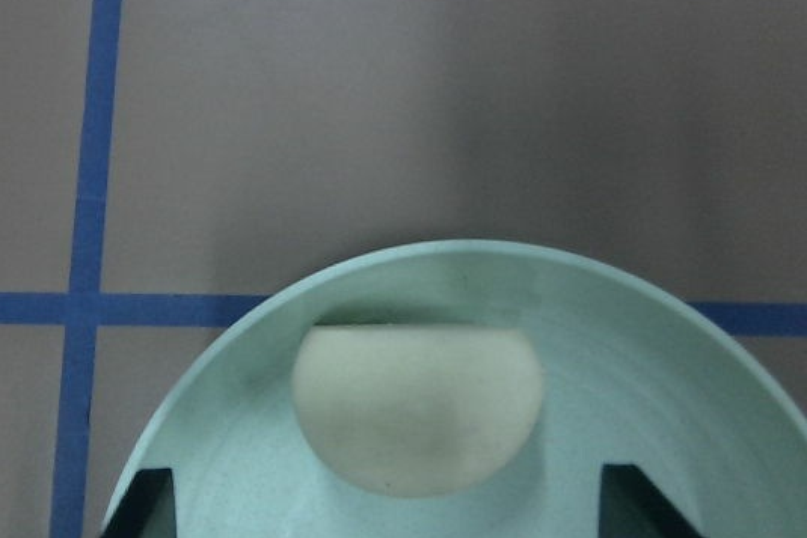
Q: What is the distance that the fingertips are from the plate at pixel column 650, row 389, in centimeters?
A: 8.9 cm
